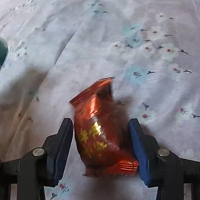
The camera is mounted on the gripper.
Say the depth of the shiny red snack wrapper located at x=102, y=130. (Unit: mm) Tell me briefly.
95 mm, roughly.
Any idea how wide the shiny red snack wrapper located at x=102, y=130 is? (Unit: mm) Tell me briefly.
Looks like 39 mm.
